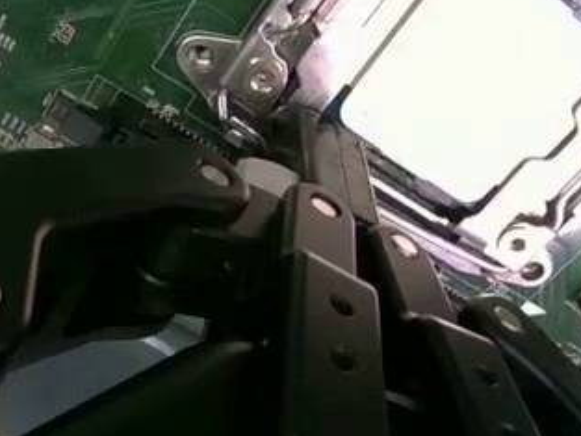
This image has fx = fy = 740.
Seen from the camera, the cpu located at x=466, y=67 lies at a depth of 14.6 cm.
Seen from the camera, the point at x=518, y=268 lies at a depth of 17.6 cm.
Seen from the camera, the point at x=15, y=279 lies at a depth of 7.7 cm.
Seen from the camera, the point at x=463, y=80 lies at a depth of 14.8 cm.
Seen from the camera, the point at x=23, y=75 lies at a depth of 15.3 cm.
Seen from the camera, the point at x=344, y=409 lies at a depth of 7.8 cm.
